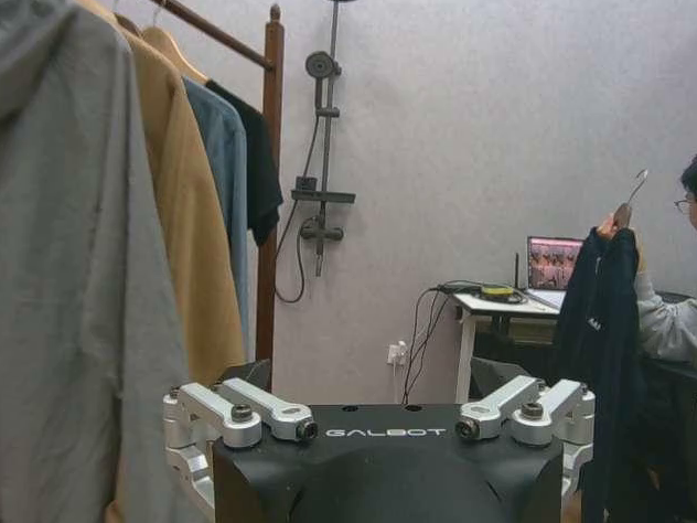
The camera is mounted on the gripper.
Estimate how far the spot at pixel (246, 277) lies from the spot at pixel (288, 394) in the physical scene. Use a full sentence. Measured in 3D, the distance from the spot at pixel (288, 394) to the spot at pixel (246, 277) is 1.5 m.
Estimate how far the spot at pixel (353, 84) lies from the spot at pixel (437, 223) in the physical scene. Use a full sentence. Measured in 3D, the distance from the spot at pixel (437, 223) to the spot at pixel (353, 84) is 0.7 m.
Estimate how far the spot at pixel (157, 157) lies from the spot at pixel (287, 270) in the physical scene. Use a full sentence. Measured in 3D, the distance from the spot at pixel (287, 270) to the spot at pixel (157, 157) is 1.5 m.
